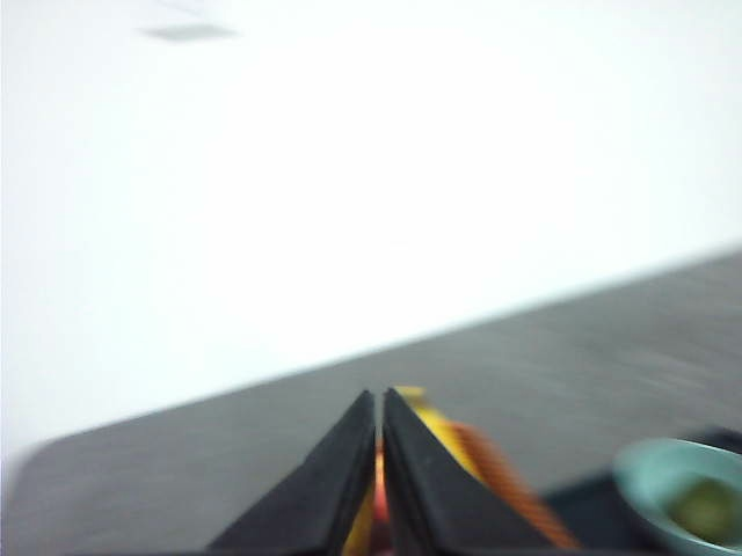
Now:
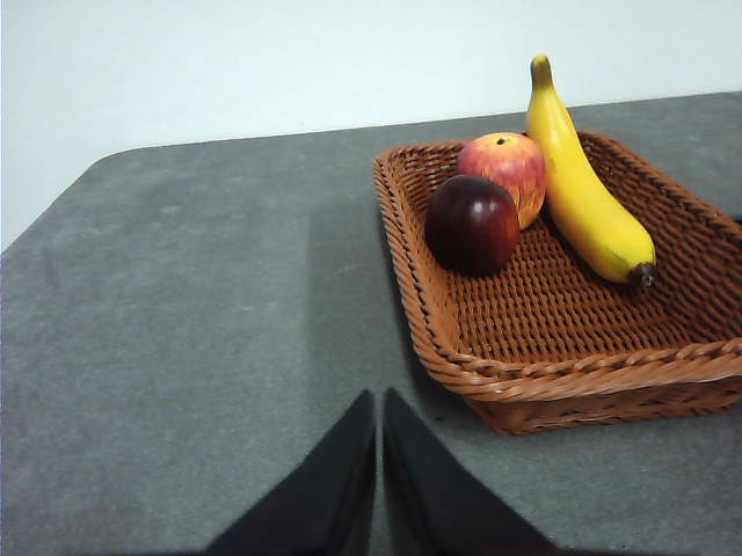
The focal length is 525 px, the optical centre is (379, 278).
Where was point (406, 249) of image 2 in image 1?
out of view
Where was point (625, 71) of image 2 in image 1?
[443, 299]
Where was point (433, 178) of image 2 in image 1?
hidden
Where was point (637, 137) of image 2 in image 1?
[461, 368]
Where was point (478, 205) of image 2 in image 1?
out of view
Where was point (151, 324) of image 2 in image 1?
out of view
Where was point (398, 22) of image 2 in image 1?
[251, 301]
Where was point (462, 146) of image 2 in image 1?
hidden
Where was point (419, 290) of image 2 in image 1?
out of view
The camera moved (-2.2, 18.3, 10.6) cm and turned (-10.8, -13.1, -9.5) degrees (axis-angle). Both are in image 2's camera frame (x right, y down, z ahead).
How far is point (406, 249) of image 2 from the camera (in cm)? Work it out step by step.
Same point in image 1: out of view, so can't triangulate
Depth ≈ 29.6 cm
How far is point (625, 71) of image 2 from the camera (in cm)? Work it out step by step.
Same point in image 1: (443, 299)
Lens distortion: small
With the camera's turn undone = (443, 299) rotated by (10.8, 13.1, 9.5) degrees = (575, 219)
Disparity in y = 219 − 71 = 148 px
Pixels from centre = 219 − 278 = -59 px
Depth = (focal length × move down − pixels from centre × move ahead) / disparity = (525 × 18.3 − (-59) × 10.6) / 148 = (9607.5 − (-625.4)) / 148 = 10232.9 / 148 = 69.1 cm
